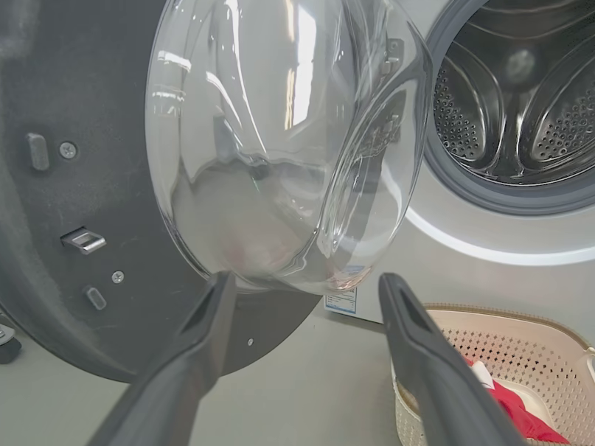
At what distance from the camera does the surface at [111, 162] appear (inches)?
~7.5 inches

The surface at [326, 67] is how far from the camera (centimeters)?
~22.0 centimeters

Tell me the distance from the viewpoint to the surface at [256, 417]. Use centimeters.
~57.6 centimeters

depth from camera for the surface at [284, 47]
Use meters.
~0.207 meters

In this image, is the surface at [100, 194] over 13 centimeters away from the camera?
Yes

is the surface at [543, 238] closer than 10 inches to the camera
No

